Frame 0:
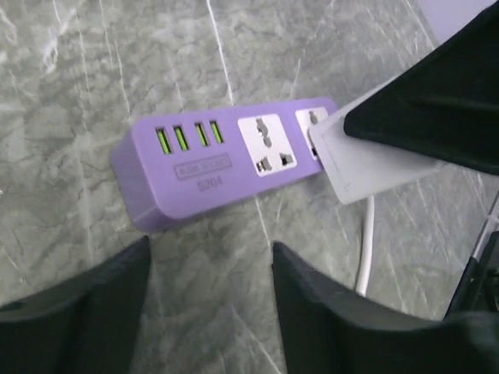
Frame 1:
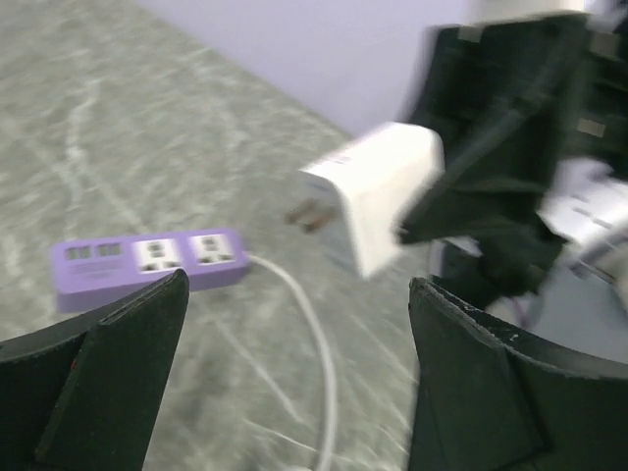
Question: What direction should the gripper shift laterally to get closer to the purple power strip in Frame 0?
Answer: left

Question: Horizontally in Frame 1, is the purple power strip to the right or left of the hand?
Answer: left

